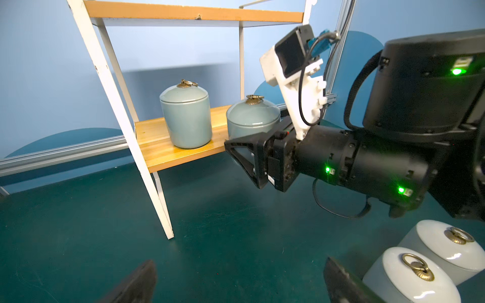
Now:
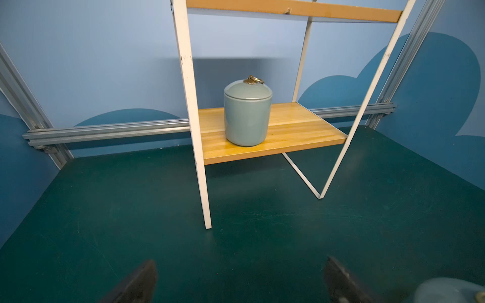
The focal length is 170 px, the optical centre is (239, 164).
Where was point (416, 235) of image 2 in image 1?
[360, 202]
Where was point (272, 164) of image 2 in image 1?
[232, 164]
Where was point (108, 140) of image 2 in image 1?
[51, 168]
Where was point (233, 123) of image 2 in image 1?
[174, 127]
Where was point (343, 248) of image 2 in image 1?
[301, 227]
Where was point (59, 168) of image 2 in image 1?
out of view
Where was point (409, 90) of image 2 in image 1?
[344, 80]
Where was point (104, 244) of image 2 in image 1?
[52, 281]
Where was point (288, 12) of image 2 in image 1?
[199, 18]
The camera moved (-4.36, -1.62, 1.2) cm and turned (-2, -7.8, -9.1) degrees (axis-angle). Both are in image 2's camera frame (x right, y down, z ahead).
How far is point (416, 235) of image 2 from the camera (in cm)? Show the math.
Same point in image 1: (360, 202)
Lens distortion: small, but non-square pixels can throw off triangulation
Depth ≈ 34.4 cm
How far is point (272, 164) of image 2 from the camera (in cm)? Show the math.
Same point in image 1: (232, 164)
Lens distortion: small
Corrected for the turn = (232, 164) rotated by (2, 7.8, 9.1) degrees = (256, 159)
Parallax in x = 256 − 272 = -16 px
Pixels from centre = 256 − 239 = 17 px
Depth = (focal length × move right − pixels from centre × move ahead) / parallax = (170 × (-4.36) − 17 × 1.2) / (-16) = (-741.2 − 20.4) / (-16) = -761.6 / (-16) = 47.6 cm
